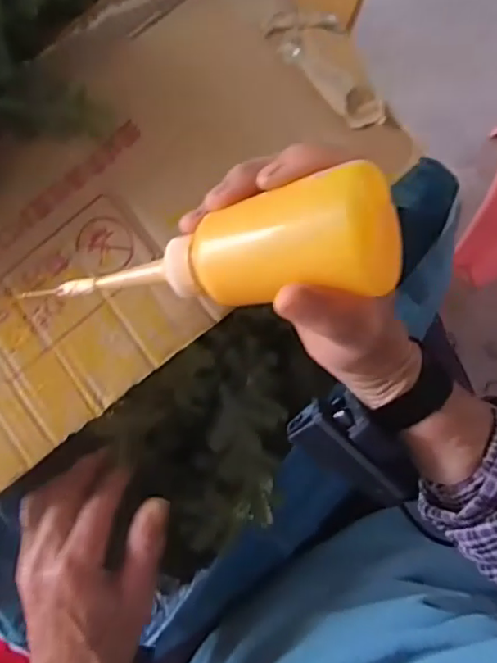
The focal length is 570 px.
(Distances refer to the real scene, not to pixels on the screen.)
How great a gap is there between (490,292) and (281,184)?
84.8cm

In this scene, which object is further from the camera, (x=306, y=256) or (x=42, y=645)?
(x=42, y=645)

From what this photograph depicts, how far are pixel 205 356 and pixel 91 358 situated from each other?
4.68 inches

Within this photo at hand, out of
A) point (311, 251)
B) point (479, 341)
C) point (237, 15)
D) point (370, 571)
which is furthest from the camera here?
point (479, 341)

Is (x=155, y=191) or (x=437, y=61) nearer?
(x=155, y=191)

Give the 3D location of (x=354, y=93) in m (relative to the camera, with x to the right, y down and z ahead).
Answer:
(0.061, -0.138, 0.321)

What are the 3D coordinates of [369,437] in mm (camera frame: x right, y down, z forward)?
(67, 58, 313)

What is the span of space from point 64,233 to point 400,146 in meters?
0.207

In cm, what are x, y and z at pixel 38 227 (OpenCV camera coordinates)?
(-12.8, -6.4, 34.5)

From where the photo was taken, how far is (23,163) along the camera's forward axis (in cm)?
33.8

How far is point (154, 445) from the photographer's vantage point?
0.468 m

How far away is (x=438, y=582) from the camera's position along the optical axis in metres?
0.396

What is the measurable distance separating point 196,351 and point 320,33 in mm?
237

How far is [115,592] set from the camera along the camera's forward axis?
33.7 centimetres

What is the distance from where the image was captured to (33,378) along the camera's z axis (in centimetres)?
34.2

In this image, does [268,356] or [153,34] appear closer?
[153,34]

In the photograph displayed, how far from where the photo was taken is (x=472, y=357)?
1.014 m

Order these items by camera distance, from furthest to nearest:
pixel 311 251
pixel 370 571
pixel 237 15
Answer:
pixel 370 571 > pixel 237 15 > pixel 311 251

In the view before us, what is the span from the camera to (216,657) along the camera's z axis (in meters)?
0.449

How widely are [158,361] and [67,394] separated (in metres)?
0.058

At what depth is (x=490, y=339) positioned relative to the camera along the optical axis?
997mm

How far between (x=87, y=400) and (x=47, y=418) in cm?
2.6

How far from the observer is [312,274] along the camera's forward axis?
0.734 feet
